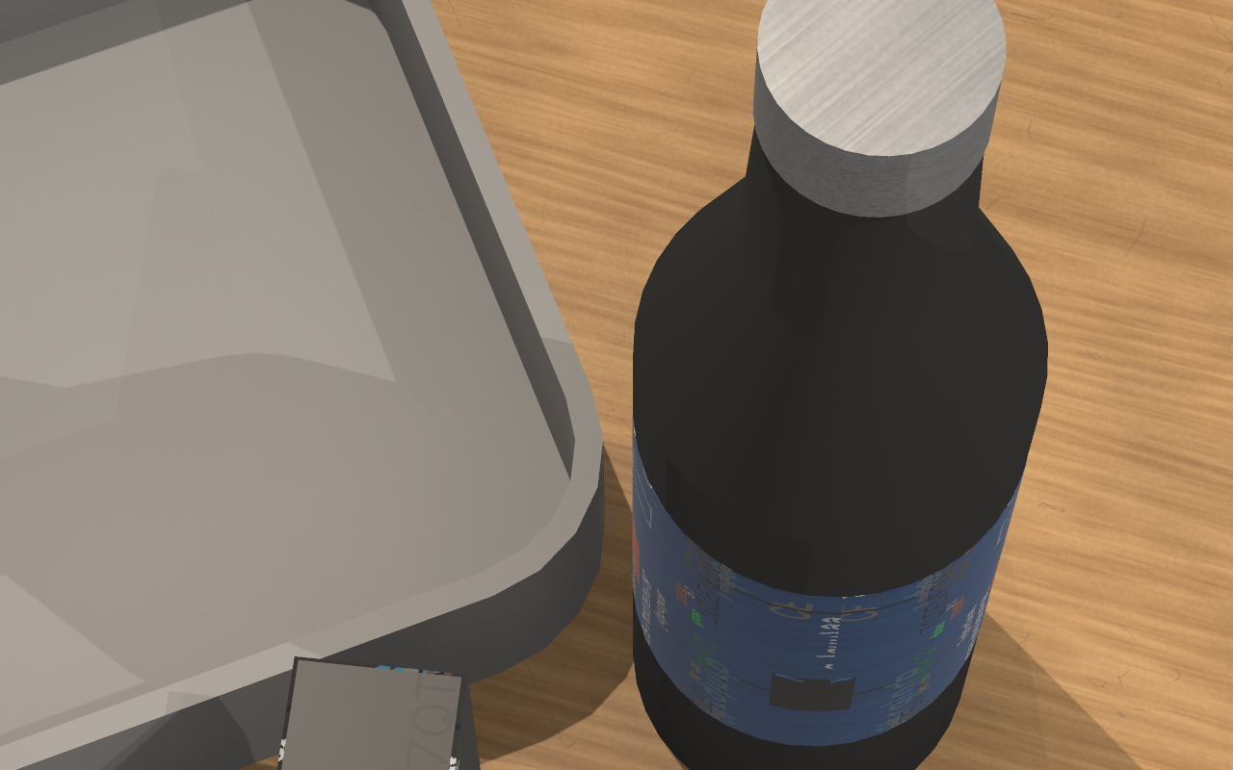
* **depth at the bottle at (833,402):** 48.3 centimeters
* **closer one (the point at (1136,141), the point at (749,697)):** The point at (749,697)
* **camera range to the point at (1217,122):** 68.4 centimeters
